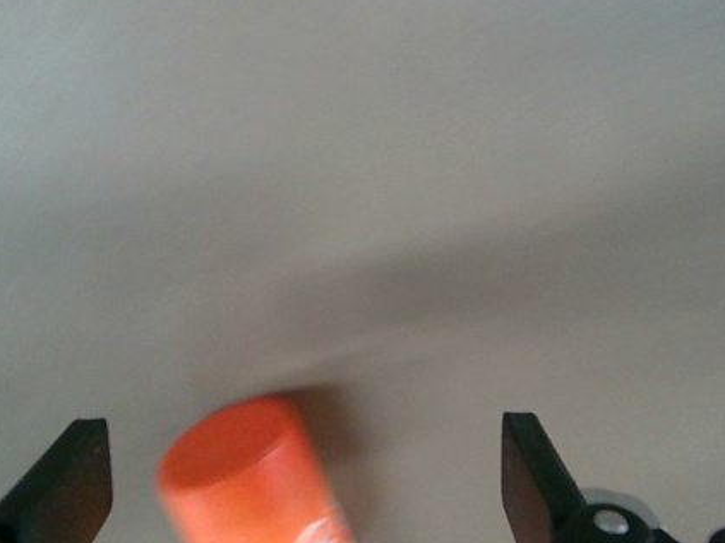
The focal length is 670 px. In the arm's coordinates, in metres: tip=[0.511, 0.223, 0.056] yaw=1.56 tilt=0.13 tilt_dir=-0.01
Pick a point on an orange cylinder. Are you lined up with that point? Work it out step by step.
Orange cylinder: pixel (245, 494)
Spot straight below the gripper: (321, 319)
Gap right in the picture ≈ -0.023 m
Gap up in the picture ≈ -0.040 m
Picture right, in the arm's axes = (cos(yaw), sin(yaw)) = (cos(1.56), sin(1.56)) = (0.011, 1.000)
Picture up, in the arm's axes = (-sin(yaw), cos(yaw)) = (-1.000, 0.011)
Move = gap right × picture right + gap up × picture up = -0.023 × (0.011, 1.000) + (-0.040) × (-1.000, 0.011) = (0.040, -0.023) m
New position = tip + move = (0.511, 0.223) + (0.040, -0.023) = (0.551, 0.200) m
Length of the move = √(0.040² + (-0.023)²) = 0.046 m
Lined up (within 0.02 m)? 0.046 ≥ 0.02, so no
